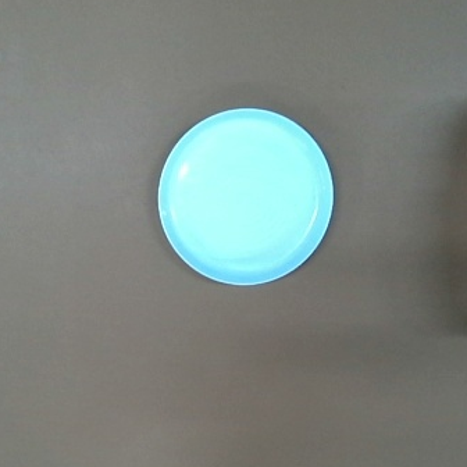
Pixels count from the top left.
Could you tell me the width of the blue plate? [cm] Answer in JSON. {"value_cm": 18.5}
Please tell me the depth of the blue plate as seen from the camera. [cm] Answer in JSON. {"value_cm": 58.2}
